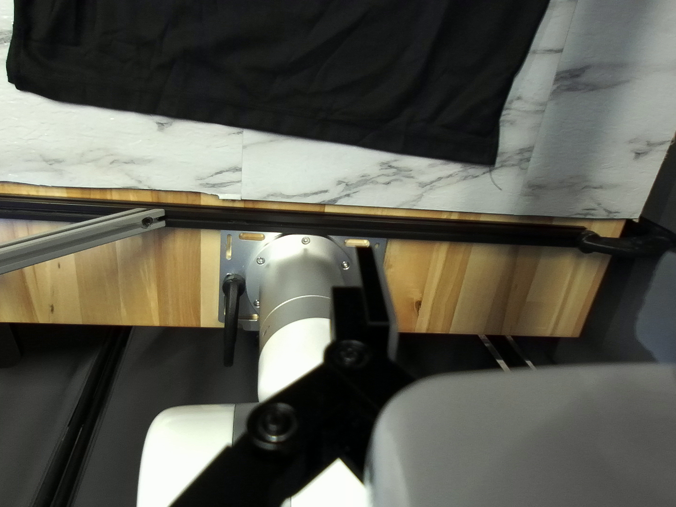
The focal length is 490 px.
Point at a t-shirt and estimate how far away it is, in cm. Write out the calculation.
Location: (379, 74)
Endpoints: (11, 82), (511, 82)
Apparent span = 511 - 11 = 500 px
Real span: about 47.1 cm
Distance from the camera = focal length * real span / apparent span = 490 * 47.1 / 500 = 46.2 cm
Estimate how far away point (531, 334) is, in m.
0.651
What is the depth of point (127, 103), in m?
0.466
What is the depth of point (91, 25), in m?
0.435
